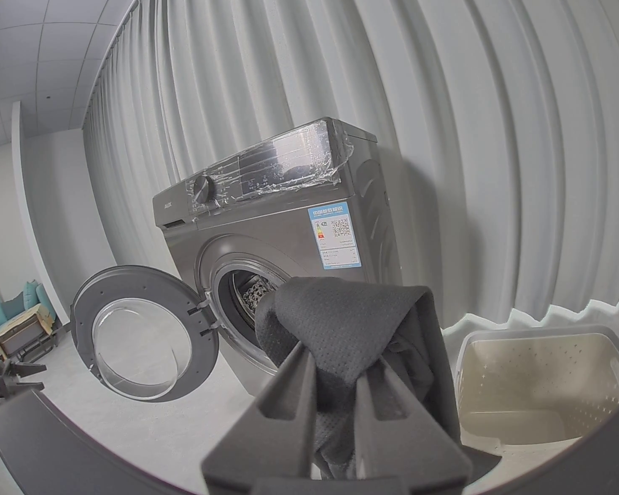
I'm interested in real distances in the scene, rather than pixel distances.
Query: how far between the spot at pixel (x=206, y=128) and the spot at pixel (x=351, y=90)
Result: Approximately 81.0 centimeters
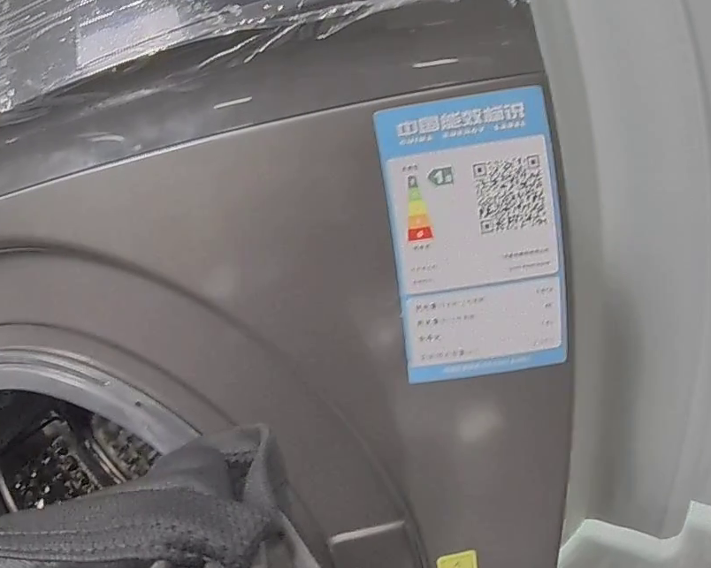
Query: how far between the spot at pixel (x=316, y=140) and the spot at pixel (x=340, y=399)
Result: Approximately 11.2 centimeters
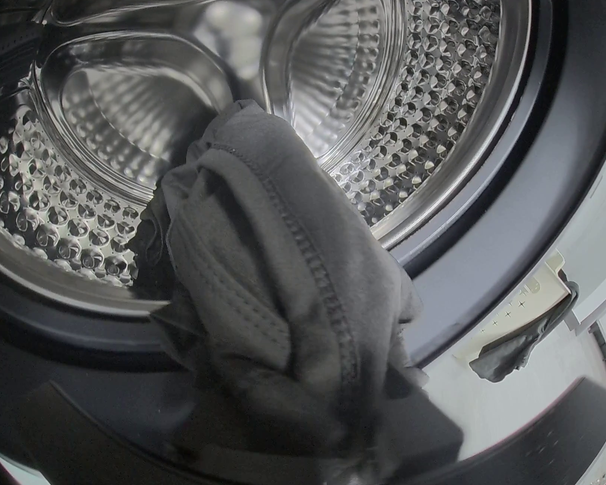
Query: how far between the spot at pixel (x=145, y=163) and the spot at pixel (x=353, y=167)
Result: Approximately 30.8 centimeters
